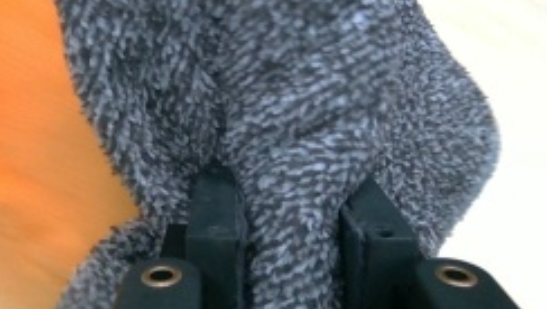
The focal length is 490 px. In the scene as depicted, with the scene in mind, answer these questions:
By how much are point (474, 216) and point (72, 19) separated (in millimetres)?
202

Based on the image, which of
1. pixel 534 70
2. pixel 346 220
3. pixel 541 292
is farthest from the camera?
pixel 534 70

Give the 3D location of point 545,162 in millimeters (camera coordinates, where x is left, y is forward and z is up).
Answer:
(-139, 260, -4)

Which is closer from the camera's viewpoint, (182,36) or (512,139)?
(182,36)

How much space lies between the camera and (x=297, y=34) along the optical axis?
0.092 meters

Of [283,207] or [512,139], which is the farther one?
[512,139]

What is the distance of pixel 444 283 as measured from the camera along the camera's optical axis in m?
0.070

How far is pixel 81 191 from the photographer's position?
0.325ft

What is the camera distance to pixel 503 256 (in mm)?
224

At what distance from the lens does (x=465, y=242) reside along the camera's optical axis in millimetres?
222

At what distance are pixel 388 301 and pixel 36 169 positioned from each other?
0.072 metres

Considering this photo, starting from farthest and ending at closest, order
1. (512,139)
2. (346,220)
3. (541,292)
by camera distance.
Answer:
(512,139)
(541,292)
(346,220)

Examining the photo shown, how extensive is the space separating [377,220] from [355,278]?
10 mm

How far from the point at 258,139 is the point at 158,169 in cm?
2.0

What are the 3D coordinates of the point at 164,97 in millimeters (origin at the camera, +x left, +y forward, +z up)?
(21, 91, 11)

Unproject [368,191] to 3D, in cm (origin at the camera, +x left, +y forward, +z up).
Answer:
(-1.7, 9.0, -0.7)

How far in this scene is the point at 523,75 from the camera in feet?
0.952

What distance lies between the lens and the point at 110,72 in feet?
0.283

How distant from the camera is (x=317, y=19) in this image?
9.2cm

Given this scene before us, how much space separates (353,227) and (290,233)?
10 mm

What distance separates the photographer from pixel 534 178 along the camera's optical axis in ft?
0.829

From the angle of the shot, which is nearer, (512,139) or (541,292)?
(541,292)

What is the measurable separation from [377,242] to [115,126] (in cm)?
5.0
